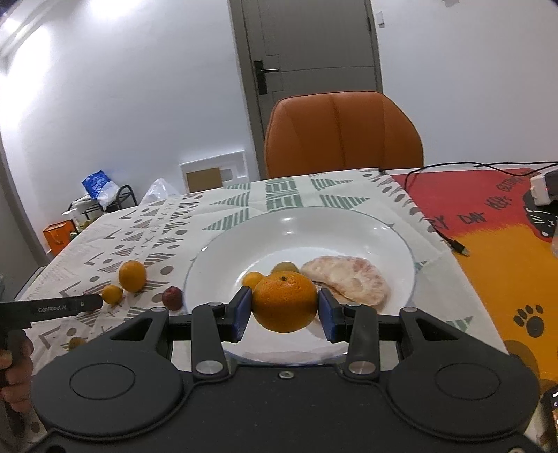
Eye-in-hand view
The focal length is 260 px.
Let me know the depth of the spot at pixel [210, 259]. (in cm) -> 26.1 cm
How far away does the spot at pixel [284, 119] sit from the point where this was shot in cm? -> 68.2 cm
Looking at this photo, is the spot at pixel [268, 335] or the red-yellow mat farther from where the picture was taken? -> The red-yellow mat
